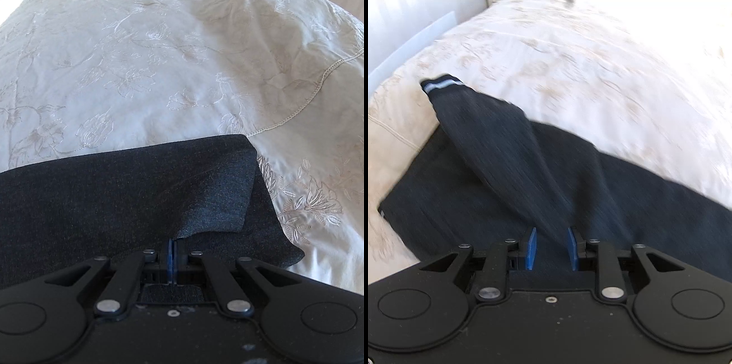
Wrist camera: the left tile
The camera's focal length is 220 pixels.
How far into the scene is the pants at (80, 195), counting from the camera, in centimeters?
23.5 centimeters from the camera.

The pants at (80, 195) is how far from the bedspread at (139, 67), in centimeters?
It comes to 23.7 centimeters.

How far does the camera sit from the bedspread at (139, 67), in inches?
Somewhere near 13.4 inches.

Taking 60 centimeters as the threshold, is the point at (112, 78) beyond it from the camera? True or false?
False.

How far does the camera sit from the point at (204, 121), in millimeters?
Around 295 millimeters.

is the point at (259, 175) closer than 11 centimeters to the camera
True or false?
False.

